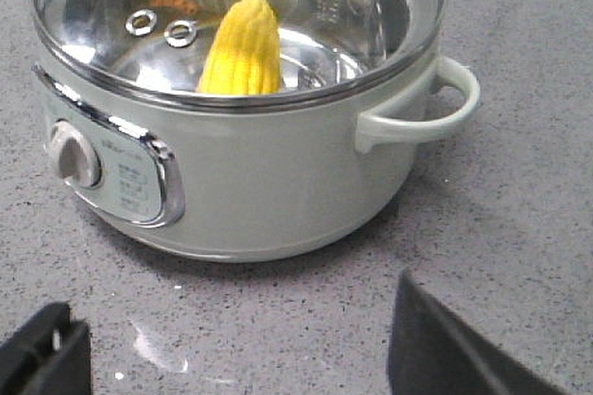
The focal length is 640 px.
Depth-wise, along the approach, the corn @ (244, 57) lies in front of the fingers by 30 centimetres.
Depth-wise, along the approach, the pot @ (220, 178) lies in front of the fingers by 20 centimetres.
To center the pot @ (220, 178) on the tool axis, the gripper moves 1 centimetre to the left and 5 centimetres down.
